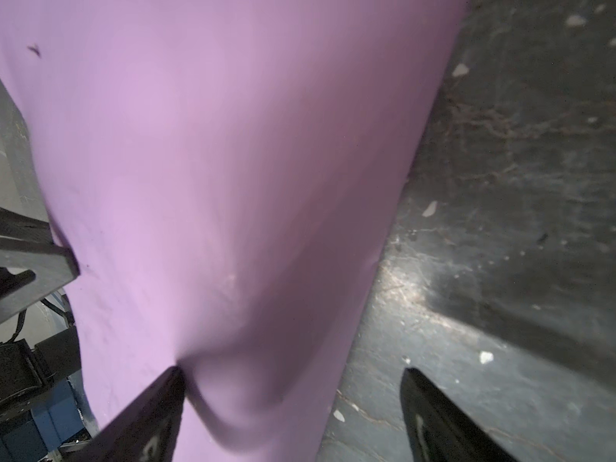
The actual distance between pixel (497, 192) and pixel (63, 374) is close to 53.9 cm.
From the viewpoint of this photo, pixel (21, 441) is 58.1 cm away.
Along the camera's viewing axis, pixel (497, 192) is 9.3 cm out.
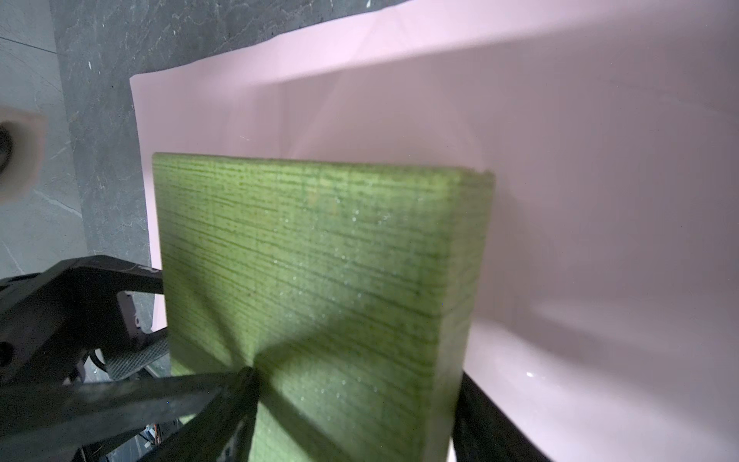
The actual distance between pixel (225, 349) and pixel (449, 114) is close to 13.3 cm.
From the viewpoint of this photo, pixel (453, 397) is 7.1 cm away.
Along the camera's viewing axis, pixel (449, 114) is 11.7 cm out.
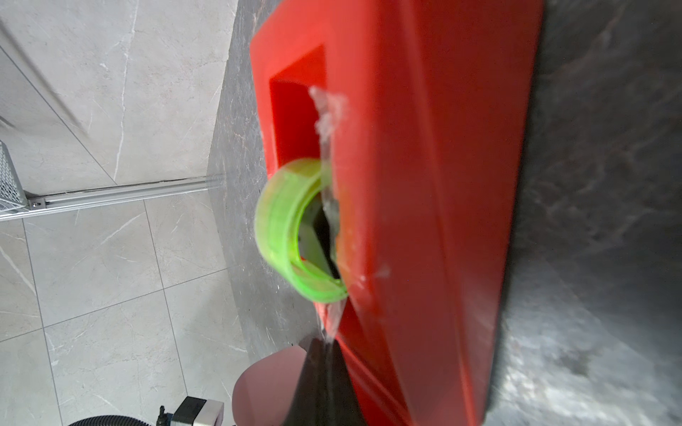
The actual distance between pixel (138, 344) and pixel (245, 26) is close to 80.6 cm.
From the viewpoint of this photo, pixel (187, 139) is 55.1 cm away.
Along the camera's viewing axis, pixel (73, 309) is 61.9 cm out.
